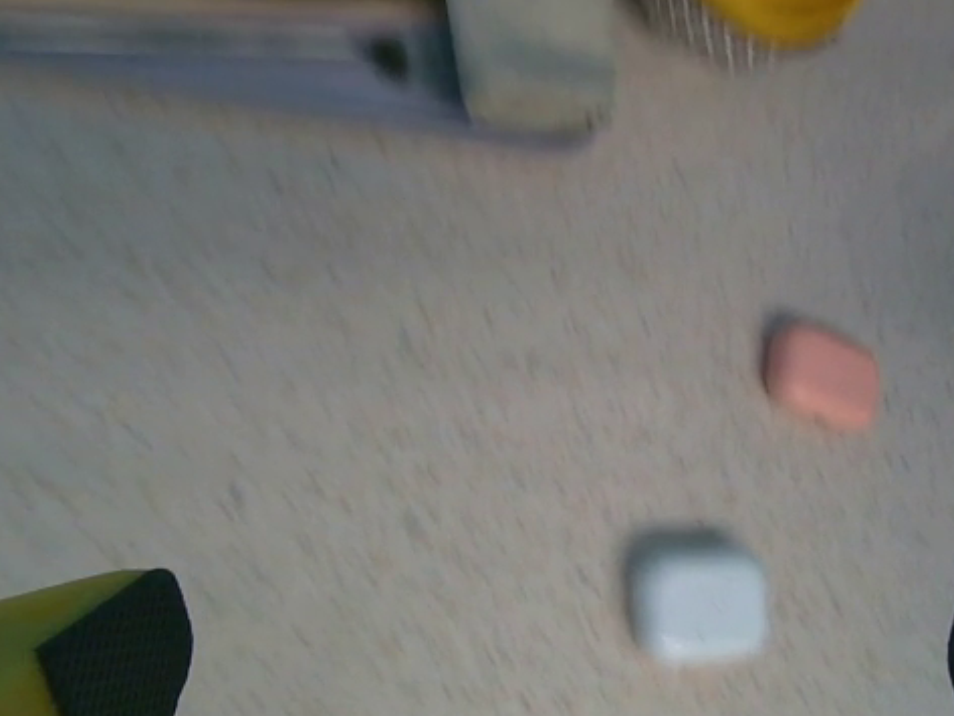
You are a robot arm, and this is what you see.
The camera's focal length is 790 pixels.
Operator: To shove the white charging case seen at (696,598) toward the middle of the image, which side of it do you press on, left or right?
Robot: Right
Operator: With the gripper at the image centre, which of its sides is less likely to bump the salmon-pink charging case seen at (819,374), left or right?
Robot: Left
